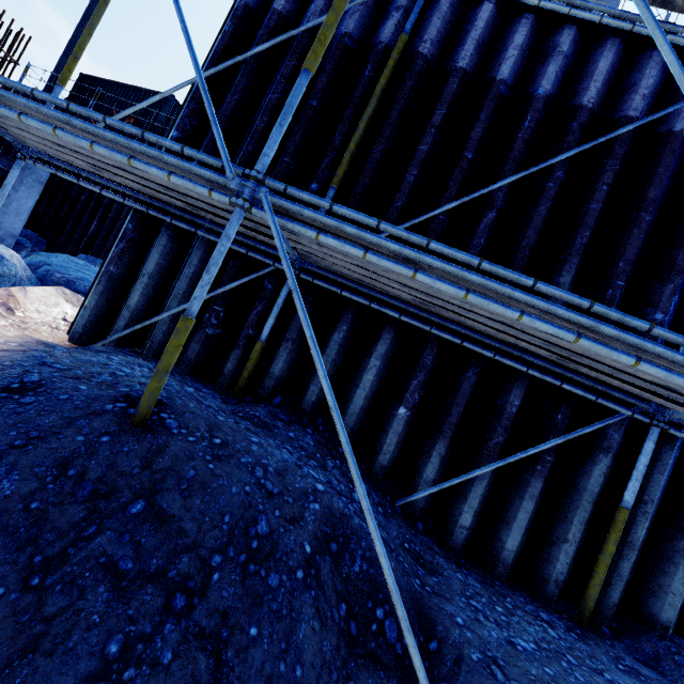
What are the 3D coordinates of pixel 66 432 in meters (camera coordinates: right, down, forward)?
(-1.67, 0.55, 2.08)

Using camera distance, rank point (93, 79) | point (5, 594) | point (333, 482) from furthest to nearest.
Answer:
point (93, 79), point (333, 482), point (5, 594)

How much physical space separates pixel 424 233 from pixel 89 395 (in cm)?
352

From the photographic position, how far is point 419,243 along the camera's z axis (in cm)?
224

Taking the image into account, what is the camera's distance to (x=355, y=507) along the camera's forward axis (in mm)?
2854

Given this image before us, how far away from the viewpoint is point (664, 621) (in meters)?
3.25

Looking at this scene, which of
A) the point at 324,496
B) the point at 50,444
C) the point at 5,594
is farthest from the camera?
the point at 324,496

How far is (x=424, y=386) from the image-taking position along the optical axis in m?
3.76

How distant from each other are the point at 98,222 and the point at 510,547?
1664 cm

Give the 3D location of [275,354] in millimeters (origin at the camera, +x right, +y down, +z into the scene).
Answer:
(-774, 142, 3965)

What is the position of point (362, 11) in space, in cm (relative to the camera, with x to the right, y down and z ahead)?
(26, -418, 432)

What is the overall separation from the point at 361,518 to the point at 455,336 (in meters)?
2.20

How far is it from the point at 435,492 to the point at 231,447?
230 centimetres

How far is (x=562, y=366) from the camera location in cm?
368

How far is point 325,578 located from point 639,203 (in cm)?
476

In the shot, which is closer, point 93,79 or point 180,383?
point 180,383

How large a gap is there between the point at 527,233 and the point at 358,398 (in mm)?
2608

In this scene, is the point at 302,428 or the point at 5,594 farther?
the point at 302,428

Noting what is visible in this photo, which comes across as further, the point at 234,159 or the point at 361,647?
the point at 234,159

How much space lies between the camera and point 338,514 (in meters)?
2.54

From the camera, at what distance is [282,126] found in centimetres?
243

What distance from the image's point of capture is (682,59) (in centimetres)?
395

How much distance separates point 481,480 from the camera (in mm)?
3553
